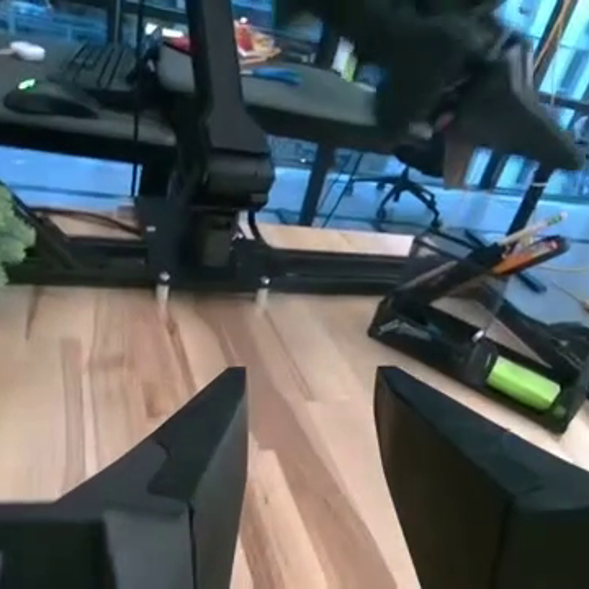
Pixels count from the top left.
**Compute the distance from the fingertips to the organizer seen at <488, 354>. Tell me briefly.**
Around 42.8 centimetres to the organizer seen at <488, 354>.

